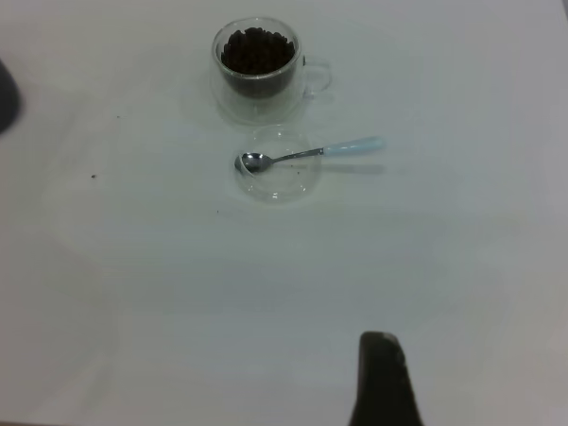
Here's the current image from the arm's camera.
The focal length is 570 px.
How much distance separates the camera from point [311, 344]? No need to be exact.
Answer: approx. 48 cm
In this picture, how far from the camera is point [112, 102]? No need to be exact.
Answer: approx. 62 cm
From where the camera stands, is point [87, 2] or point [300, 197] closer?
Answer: point [300, 197]
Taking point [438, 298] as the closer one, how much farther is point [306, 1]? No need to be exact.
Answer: approx. 21 cm
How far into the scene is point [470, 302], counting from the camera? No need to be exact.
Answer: approx. 49 cm
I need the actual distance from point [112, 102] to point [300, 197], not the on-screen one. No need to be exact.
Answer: approx. 24 cm
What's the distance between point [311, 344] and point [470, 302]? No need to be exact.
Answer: approx. 14 cm
